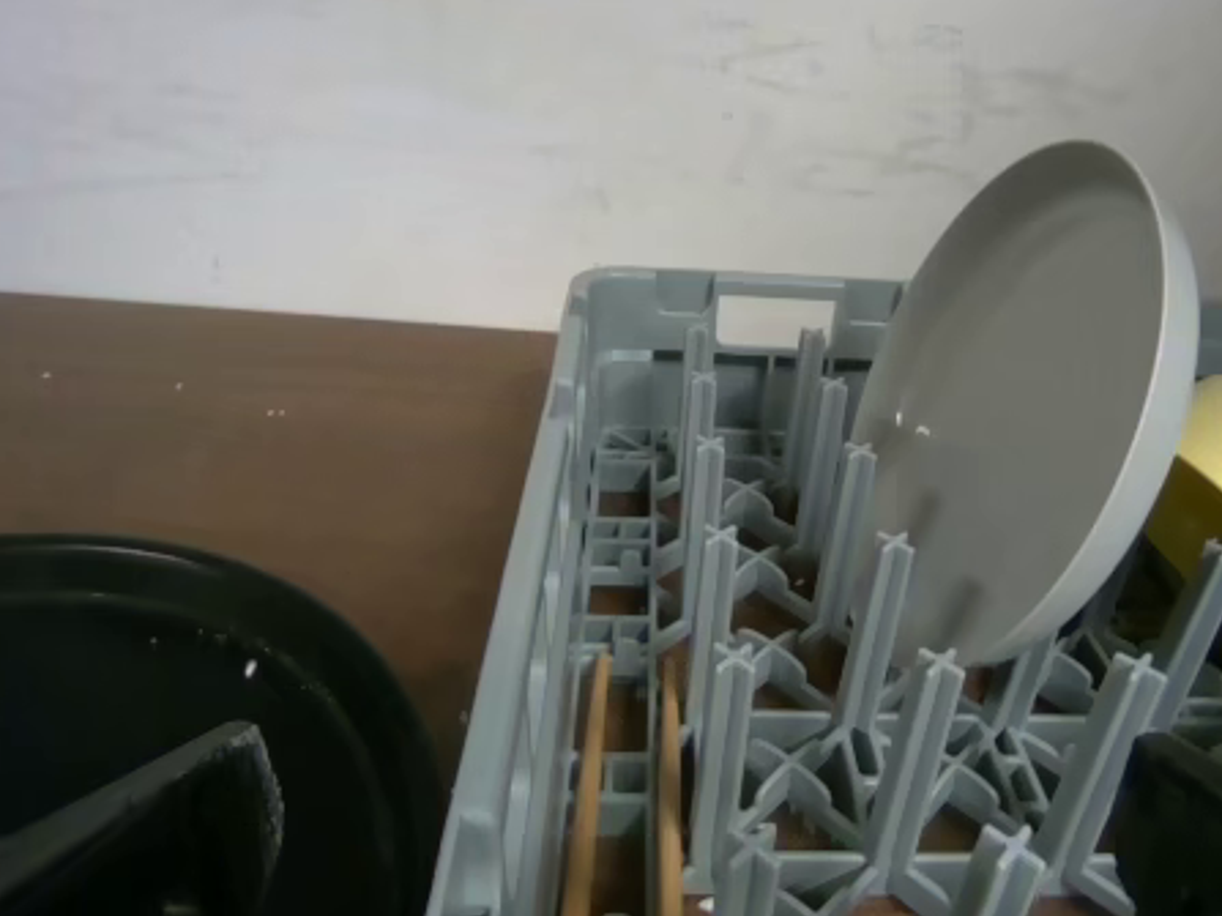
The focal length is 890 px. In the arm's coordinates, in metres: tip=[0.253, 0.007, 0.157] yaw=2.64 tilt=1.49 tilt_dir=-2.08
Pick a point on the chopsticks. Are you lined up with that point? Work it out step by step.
Chopsticks: at (668, 810)
Spot straight below the gripper: below the picture
Offset right in the picture ≈ 0.002 m
Offset up in the picture ≈ 0.116 m
Picture right, in the arm's axes = (cos(yaw), sin(yaw)) = (cos(2.64), sin(2.64)) = (-0.877, 0.481)
Picture up, in the arm's axes = (-sin(yaw), cos(yaw)) = (-0.481, -0.877)
Move = offset right * picture right + offset up * picture up = 0.002 * (-0.877, 0.481) + 0.116 * (-0.481, -0.877) = (-0.058, -0.101) m
Target = tip + move = (0.253, 0.007) + (-0.058, -0.101) = (0.195, -0.094) m
Distance to move = sqrt((-0.058)^2 + (-0.101)^2) = 0.116 m
Lined up (within 0.02 m)? 0.116 >= 0.02, so no
